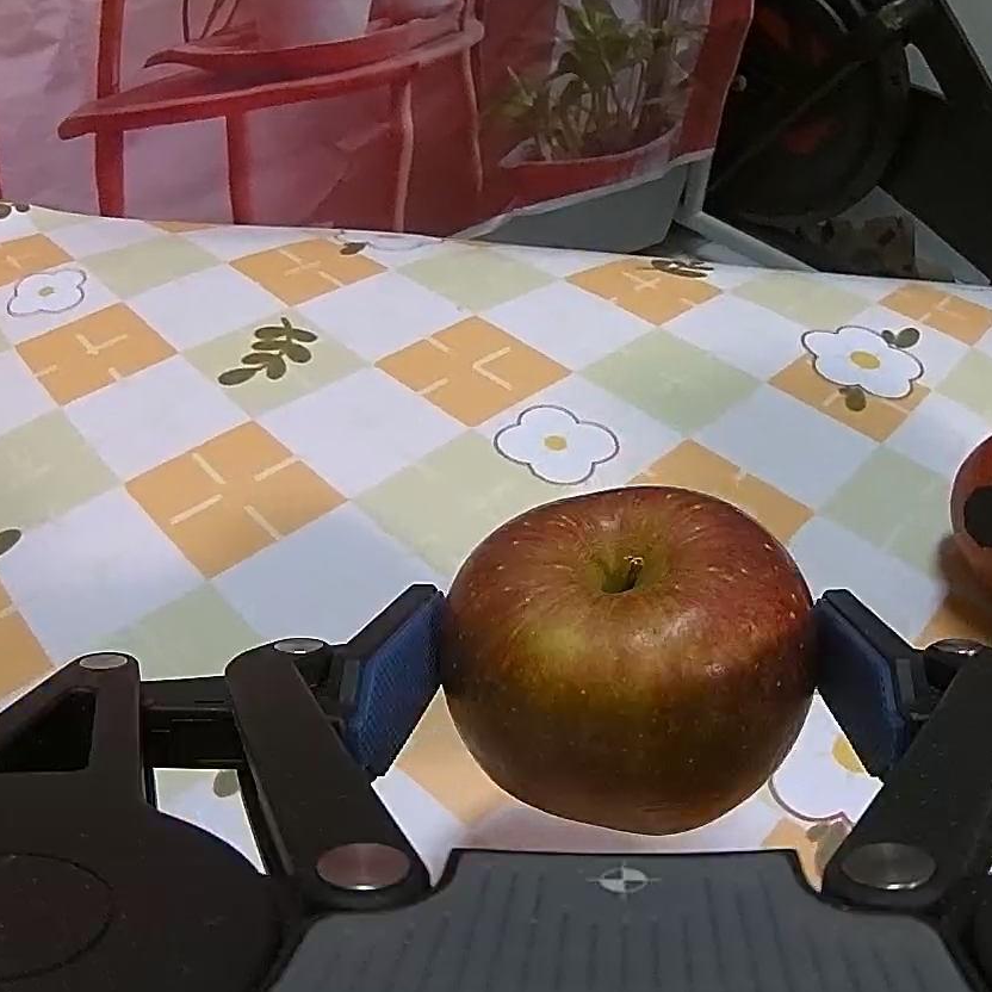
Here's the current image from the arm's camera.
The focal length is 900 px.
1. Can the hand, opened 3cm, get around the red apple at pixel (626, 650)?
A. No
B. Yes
A. No
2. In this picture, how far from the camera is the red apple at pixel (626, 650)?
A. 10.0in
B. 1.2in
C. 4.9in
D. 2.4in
C. 4.9in
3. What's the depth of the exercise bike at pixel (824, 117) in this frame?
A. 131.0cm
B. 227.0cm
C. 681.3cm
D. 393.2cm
A. 131.0cm
